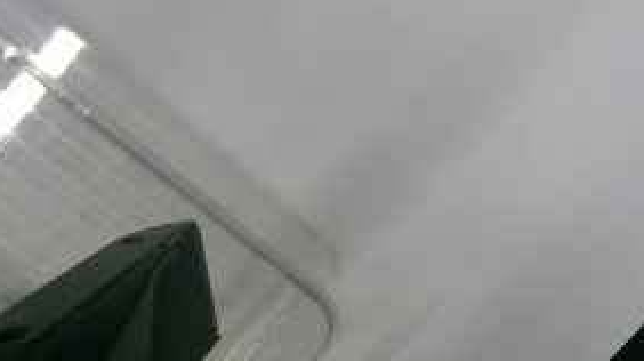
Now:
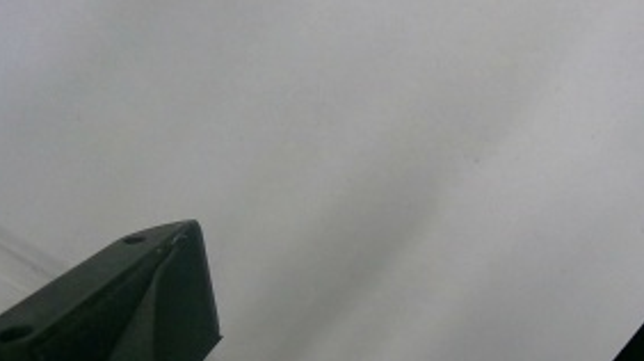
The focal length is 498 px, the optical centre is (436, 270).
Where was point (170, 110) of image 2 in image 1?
[326, 18]
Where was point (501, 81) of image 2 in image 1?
[607, 20]
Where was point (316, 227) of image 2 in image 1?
[435, 136]
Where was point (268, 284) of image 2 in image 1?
[389, 183]
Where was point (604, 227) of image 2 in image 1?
out of view
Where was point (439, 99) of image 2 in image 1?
[552, 31]
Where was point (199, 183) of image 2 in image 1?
[343, 86]
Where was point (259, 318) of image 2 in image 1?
[378, 214]
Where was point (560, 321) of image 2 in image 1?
[634, 247]
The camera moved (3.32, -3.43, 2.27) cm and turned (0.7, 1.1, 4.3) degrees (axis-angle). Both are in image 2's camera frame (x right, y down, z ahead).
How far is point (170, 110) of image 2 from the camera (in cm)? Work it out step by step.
Same point in image 1: (326, 18)
Lens distortion: small
Without the rotation = (326, 18) rotated by (-0.7, -1.1, -4.3) degrees = (298, 34)
Parallax in x = 298 - 170 = 128 px
Pixels from centre = 298 - 436 = -138 px
Depth = (focal length · move right - pixels from centre · move ahead) / parallax = (498 · 3.32 - (-138) · 2.27) / 128 = (1653.36 - (-313.26)) / 128 = 1966.62 / 128 = 15.4 cm
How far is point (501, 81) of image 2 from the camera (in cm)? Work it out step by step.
Same point in image 1: (607, 20)
Lens distortion: small
Without the rotation = (607, 20) rotated by (-0.7, -1.1, -4.3) degrees = (577, 17)
Parallax in x = 577 - 501 = 76 px
Pixels from centre = 577 - 436 = 141 px
Depth = (focal length · move right - pixels from centre · move ahead) / parallax = (498 · 3.32 - 141 · 2.27) / 76 = (1653.36 - 320.07) / 76 = 1333.29 / 76 = 17.5 cm
